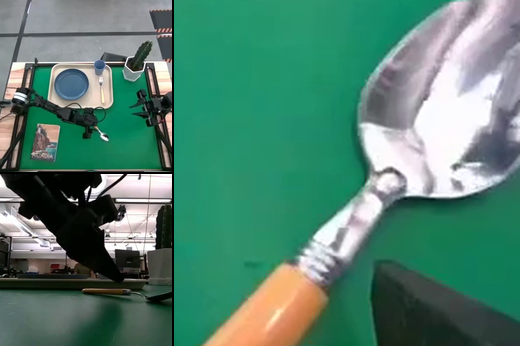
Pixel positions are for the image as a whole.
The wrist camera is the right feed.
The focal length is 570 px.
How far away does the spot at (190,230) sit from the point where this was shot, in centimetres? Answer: Its depth is about 12.8 cm.
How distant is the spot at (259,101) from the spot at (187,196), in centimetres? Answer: Just about 3.2 cm.
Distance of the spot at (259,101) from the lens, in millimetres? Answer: Roughly 147 mm from the viewpoint.
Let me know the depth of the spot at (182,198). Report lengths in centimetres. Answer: Looks like 13.1 cm.
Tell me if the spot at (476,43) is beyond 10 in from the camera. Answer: no
